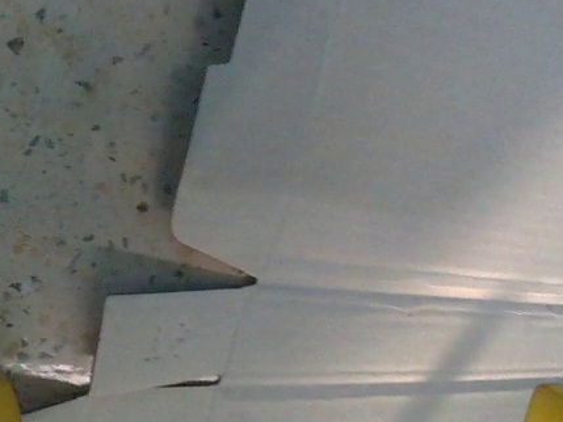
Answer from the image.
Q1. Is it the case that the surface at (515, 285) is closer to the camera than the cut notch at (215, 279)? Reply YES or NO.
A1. NO

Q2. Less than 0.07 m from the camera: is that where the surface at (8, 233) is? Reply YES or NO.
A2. NO

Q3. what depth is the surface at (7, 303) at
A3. ~99 mm

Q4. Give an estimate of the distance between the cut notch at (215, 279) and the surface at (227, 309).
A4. ~9 mm

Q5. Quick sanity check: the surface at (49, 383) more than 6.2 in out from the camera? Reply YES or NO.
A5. NO

